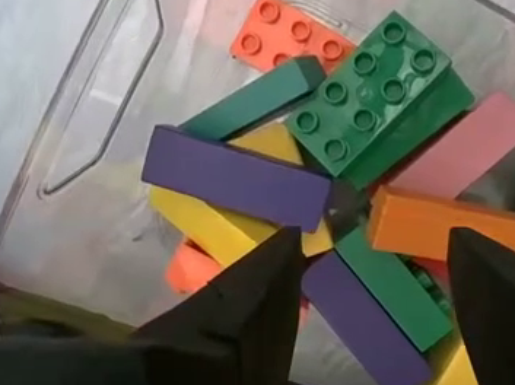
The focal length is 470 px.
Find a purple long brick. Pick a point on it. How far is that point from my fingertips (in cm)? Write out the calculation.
Where the fingertips would meet: at (361, 252), depth ≈ 11.0 cm
Purple long brick: at (263, 187), depth ≈ 19.5 cm
Forward = object depth - fingertip depth = 19.5 - 11.0 = 8.5 cm
Right of the fingertips ≈ -3.3 cm
Down from the fingertips ≈ -1.2 cm
Total distance = √(forward² + right² + down²) = √(8.5² + (-3.3)² + (-1.2)²) = 9.2 cm
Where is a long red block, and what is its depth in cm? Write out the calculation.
Pixel: (493, 129)
Opposite edges: (443, 134), (479, 176)
Span in pixels = √((479 - 443)² + (176 - 134)²) = 55 px
Actual span ≈ 2.5 cm
Distance from the camera = focal length · actual span / span in pixels = 470 · 2.5 / 55 = 21.4 cm
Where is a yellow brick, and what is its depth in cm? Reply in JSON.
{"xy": [228, 232], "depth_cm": 20.1}
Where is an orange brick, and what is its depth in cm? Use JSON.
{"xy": [412, 218], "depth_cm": 19.7}
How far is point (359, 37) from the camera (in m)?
0.237
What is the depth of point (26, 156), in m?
0.245
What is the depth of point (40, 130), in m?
0.243
